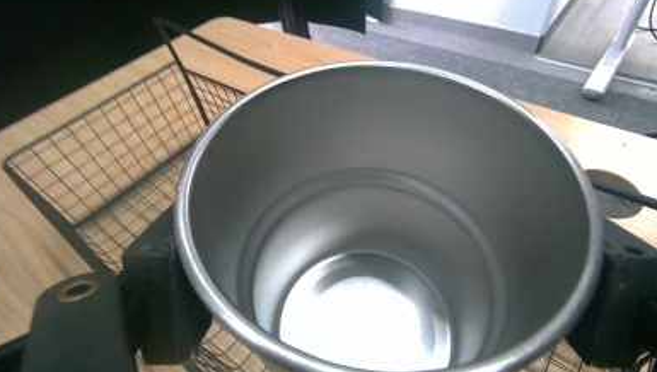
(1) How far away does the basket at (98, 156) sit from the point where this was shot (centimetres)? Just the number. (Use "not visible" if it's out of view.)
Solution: 37.5
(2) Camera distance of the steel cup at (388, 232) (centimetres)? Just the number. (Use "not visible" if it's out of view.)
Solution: 13.1
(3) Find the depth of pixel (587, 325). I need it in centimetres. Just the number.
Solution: 7.0
